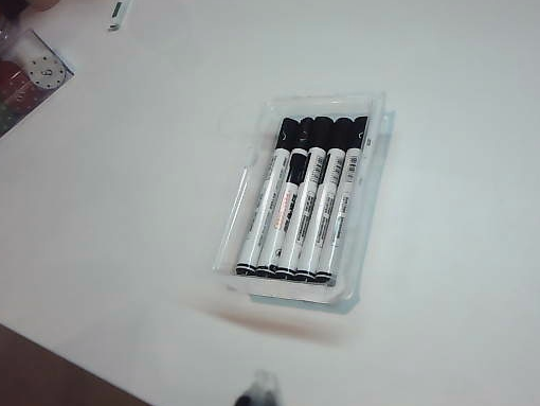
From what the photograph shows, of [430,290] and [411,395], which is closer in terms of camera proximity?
[411,395]

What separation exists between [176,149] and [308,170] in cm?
15.5

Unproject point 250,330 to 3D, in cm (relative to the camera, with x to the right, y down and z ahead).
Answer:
(-1.4, 9.0, 34.2)

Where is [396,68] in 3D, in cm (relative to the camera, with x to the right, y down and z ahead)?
(11.0, -11.7, 41.7)

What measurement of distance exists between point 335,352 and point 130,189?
258 millimetres

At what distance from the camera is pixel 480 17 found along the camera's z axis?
410mm

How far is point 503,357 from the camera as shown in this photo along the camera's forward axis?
0.270 m

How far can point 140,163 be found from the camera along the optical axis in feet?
1.575

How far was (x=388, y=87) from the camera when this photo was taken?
0.410m

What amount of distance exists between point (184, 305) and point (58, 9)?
551mm

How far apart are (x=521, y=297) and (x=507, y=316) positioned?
0.015 meters

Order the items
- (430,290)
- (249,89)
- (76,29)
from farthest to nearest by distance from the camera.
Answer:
(76,29), (249,89), (430,290)

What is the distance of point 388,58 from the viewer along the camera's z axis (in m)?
0.426

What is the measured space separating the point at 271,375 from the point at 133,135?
0.976 ft

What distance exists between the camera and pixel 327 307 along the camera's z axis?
0.328 metres

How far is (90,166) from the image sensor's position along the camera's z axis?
506mm

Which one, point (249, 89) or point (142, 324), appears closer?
point (142, 324)

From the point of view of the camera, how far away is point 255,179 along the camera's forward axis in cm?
41.3

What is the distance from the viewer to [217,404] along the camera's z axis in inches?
12.72

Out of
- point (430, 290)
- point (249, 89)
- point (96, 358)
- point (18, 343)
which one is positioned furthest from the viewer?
point (249, 89)

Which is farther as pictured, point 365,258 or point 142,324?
point 142,324

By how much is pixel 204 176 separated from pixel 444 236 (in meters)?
0.217

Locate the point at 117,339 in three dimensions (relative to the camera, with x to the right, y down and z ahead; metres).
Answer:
(-0.118, 0.106, 0.382)
